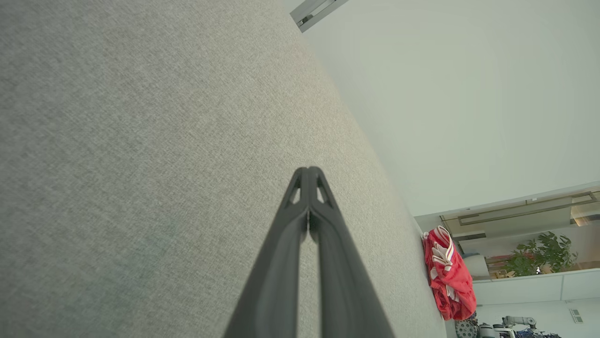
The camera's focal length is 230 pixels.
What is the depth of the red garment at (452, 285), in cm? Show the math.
True size ~ 21.1 cm
Edges: (432, 230), (464, 319)
Size in the image = sqrt((464 - 432)**2 + (319 - 230)**2) = 95 px
Depth = focal length * true size / size in the image = 230 * 21.1 / 95 = 51.1 cm
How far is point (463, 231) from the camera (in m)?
3.653
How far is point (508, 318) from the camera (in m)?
2.216
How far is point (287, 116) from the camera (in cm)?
23.3
